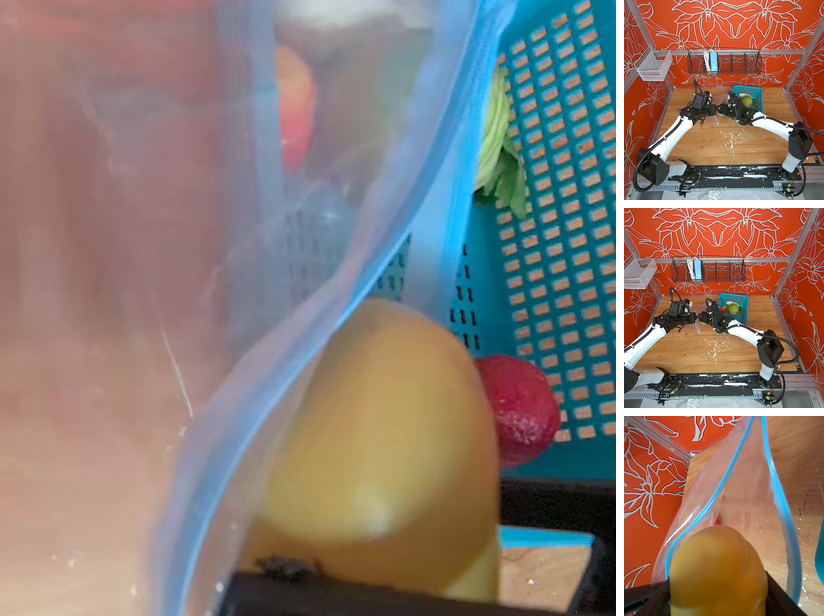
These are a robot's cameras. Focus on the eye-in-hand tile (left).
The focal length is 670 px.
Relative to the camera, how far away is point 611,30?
18.45 inches

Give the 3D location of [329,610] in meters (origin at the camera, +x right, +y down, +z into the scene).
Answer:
(0.002, 0.036, 0.087)

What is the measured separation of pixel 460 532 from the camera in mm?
115

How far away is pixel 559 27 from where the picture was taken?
0.493 m

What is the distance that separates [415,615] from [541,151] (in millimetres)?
442

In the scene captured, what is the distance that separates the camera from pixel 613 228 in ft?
1.457

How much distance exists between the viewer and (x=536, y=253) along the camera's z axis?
47.5cm

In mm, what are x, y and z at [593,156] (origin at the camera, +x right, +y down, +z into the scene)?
(163, -83, 461)

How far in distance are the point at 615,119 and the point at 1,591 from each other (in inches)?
16.60

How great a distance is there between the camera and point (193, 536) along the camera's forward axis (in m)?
0.102

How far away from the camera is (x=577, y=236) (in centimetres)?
45.9

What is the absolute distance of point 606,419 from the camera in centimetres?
42.7

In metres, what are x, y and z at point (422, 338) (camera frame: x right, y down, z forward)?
(0.019, 0.005, 0.127)

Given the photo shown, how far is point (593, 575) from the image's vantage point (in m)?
0.167
